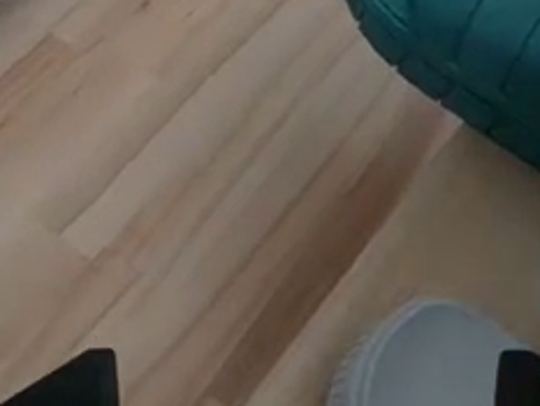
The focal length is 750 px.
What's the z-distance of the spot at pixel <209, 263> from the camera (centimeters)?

43.9

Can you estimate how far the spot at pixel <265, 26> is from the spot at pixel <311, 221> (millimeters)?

153

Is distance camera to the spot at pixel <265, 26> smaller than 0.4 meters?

No

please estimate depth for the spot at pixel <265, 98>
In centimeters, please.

51.0

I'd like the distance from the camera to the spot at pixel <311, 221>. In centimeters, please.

47.5

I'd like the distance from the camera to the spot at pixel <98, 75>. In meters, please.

0.475

